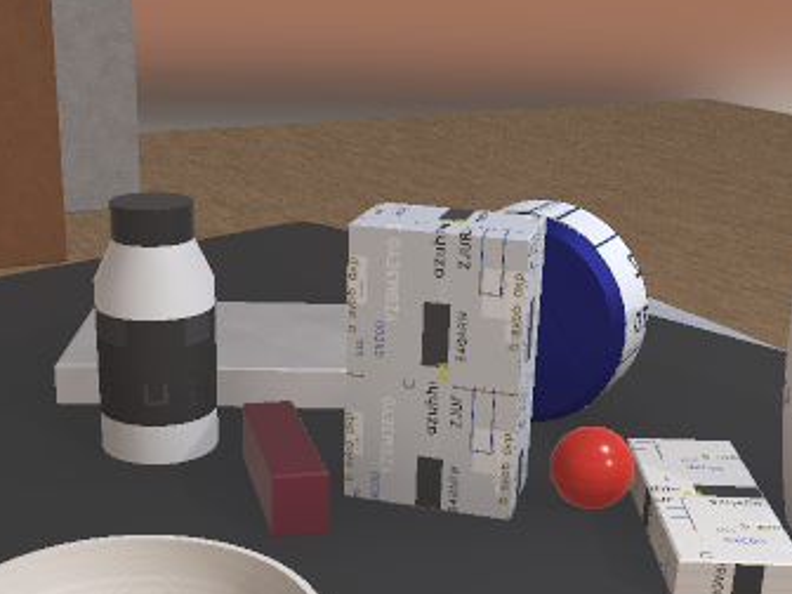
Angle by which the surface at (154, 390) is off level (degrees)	90 deg
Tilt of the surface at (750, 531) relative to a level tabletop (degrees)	0 deg
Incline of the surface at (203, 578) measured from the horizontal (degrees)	71 deg
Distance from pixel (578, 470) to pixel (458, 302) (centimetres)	7.0 centimeters
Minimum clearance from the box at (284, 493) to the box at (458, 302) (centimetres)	1.1 centimeters
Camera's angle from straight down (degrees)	73 deg
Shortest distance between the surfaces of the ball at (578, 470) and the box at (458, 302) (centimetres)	0.9 centimeters
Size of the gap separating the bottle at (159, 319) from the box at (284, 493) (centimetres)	1.4 centimeters
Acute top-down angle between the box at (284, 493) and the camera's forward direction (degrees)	16 deg
